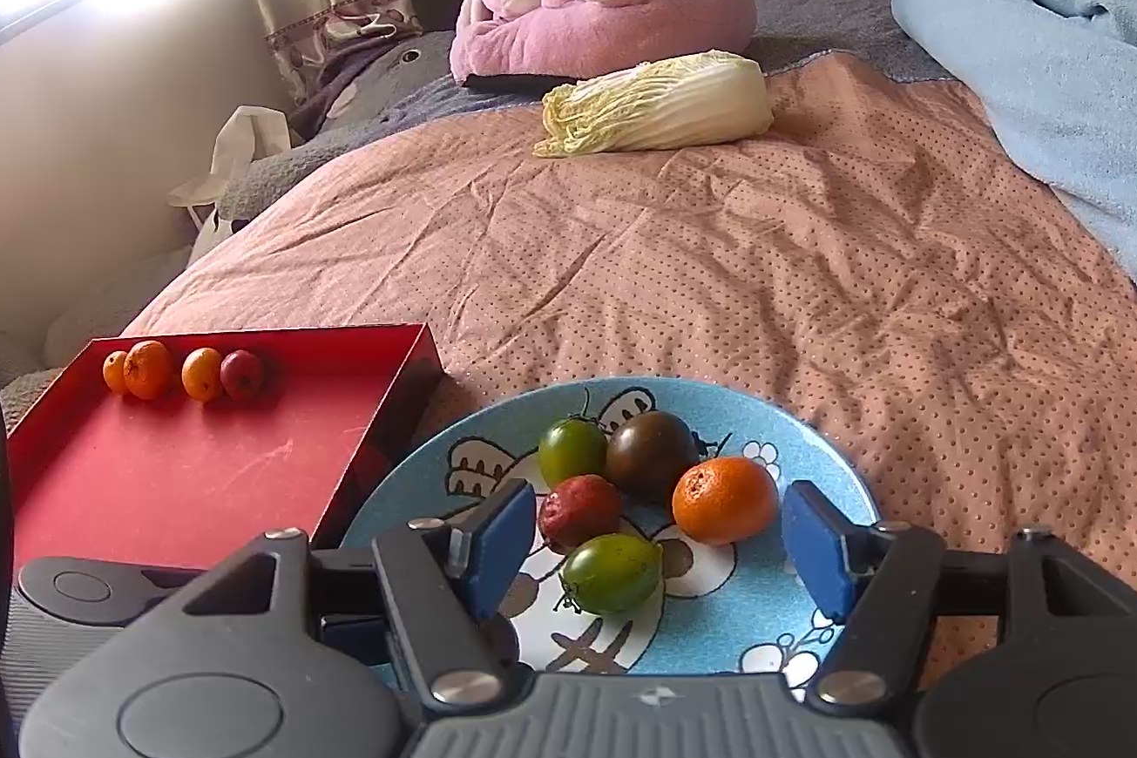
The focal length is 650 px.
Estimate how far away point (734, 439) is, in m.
0.28
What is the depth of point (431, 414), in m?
0.32
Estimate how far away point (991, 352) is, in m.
0.29
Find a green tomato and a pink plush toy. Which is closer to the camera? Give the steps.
Green tomato: at (615, 571), depth ≈ 21.5 cm
Pink plush toy: at (557, 5), depth ≈ 63.2 cm
Comparison: 21.5 < 63.2
Closer to the camera: green tomato
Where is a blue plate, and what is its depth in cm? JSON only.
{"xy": [731, 607], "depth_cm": 22.0}
